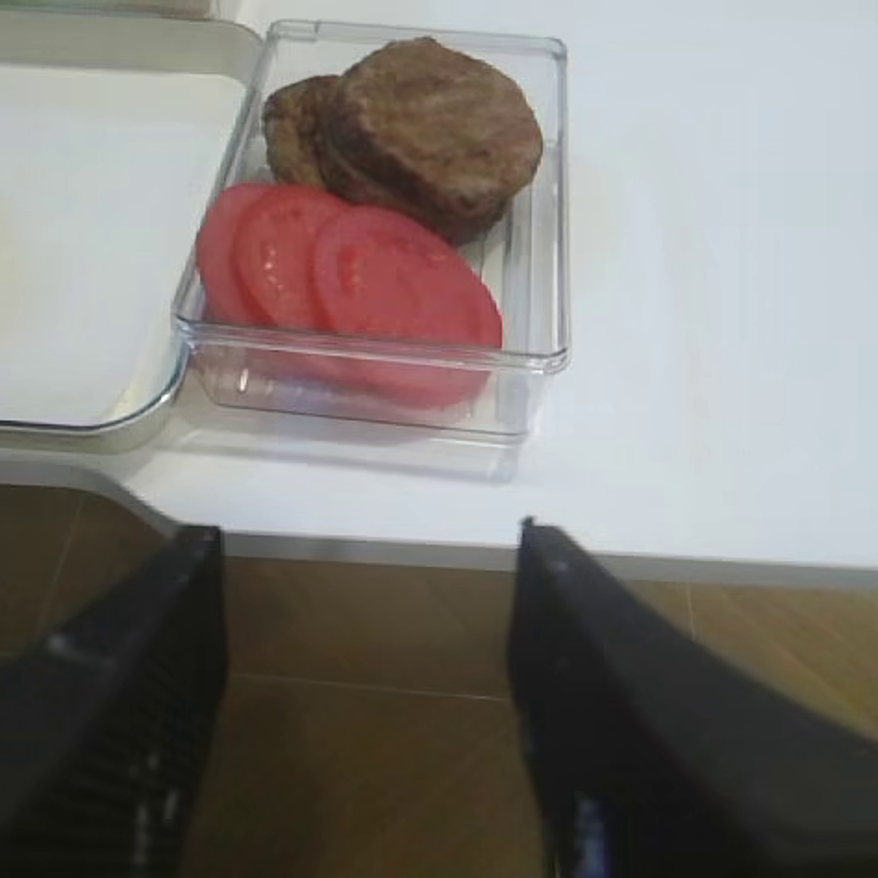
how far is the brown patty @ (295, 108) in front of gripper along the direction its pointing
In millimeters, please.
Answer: 310 mm.
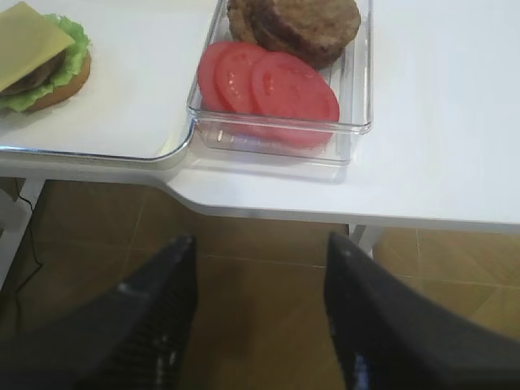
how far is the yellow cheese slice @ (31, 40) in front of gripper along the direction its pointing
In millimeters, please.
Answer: 257 mm.
